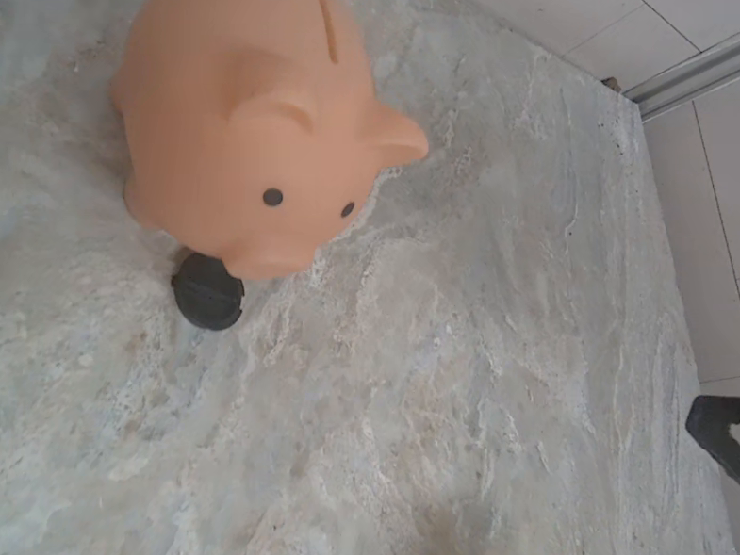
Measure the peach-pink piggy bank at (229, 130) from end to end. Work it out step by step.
Real size ≈ 11.1 cm
Opposite edges: (136, 219), (351, 15)
Size in pixels = √((351 − 136)² + (219 − 15)²) = 296 px
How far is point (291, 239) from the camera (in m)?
0.24
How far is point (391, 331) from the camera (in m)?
0.36
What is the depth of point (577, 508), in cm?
45.5
